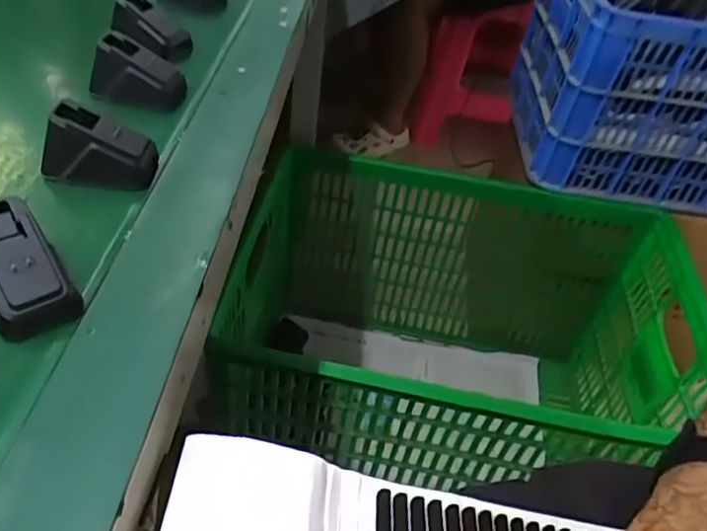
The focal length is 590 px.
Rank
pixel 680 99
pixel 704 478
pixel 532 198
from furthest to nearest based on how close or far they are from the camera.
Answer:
pixel 532 198 > pixel 680 99 > pixel 704 478

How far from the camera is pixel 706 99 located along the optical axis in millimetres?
897

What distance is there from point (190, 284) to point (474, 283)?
0.882m

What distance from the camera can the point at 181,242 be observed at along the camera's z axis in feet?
1.136

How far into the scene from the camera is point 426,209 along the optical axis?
1055 millimetres

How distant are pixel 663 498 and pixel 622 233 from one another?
85.0cm

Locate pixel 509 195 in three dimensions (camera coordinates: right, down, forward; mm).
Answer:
(258, -116, 1008)

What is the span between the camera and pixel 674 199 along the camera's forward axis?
100.2 cm

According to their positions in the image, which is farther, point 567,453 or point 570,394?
point 570,394

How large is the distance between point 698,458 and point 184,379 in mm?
254

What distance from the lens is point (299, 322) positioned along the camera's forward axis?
1.218 meters

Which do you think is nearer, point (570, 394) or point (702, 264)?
point (702, 264)

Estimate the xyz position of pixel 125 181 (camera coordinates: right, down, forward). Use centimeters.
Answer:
(-14.9, -5.5, 38.0)

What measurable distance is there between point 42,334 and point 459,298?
37.75 inches

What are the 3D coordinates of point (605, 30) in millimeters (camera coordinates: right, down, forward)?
(348, -325, 846)

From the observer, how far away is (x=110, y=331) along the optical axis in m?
0.293

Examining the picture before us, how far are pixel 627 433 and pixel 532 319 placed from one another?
509 millimetres

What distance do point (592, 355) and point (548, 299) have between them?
15.9 cm

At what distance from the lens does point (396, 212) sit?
107.3 cm

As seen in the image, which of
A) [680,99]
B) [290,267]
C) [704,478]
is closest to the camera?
[704,478]

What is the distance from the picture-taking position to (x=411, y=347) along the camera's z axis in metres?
1.218

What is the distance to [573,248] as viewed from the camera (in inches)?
42.24

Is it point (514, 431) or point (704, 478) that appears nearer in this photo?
point (704, 478)
